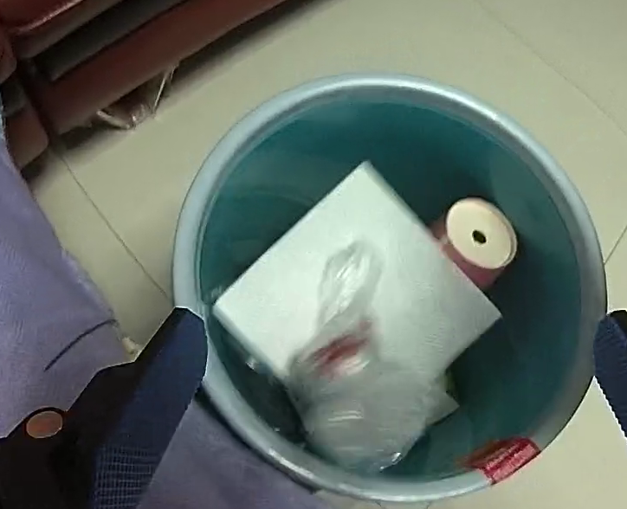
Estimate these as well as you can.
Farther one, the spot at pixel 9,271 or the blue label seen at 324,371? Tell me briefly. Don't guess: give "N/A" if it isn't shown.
N/A
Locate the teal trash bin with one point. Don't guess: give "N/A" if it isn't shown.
204,177
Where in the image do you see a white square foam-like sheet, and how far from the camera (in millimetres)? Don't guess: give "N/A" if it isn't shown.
403,221, 327 millimeters
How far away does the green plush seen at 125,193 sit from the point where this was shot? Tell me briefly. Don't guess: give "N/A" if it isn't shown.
N/A
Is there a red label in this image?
yes
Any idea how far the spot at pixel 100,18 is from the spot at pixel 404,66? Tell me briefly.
That's roughly 529 millimeters.
